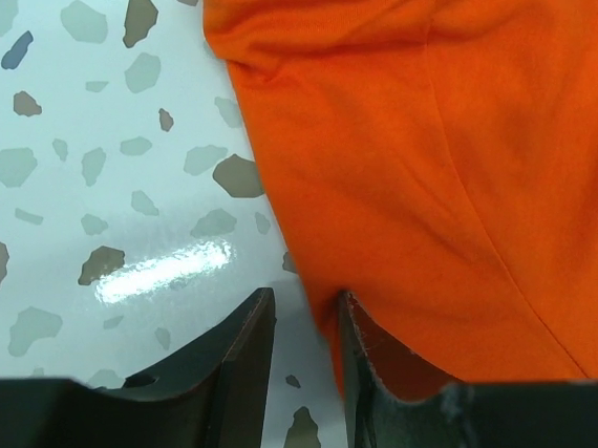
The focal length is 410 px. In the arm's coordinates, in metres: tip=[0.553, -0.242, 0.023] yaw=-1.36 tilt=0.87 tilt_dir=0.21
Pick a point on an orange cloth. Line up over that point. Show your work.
Orange cloth: pixel (452, 127)
Spot straight below the gripper: (305, 296)
Offset right in the image ≈ 0.053 m
Offset up in the image ≈ 0.063 m
Image right, in the arm's axes = (cos(yaw), sin(yaw)) = (cos(-1.36), sin(-1.36)) = (0.209, -0.978)
Image up, in the arm's axes = (-sin(yaw), cos(yaw)) = (0.978, 0.209)
Move = offset right × image right + offset up × image up = 0.053 × (0.209, -0.978) + 0.063 × (0.978, 0.209) = (0.073, -0.039) m
New position = tip + move = (0.553, -0.242) + (0.073, -0.039) = (0.626, -0.281) m
Length of the move = √(0.073² + (-0.039)²) = 0.083 m
Lined up before moving (within 0.02 m)? 0.083 ≥ 0.02, so no
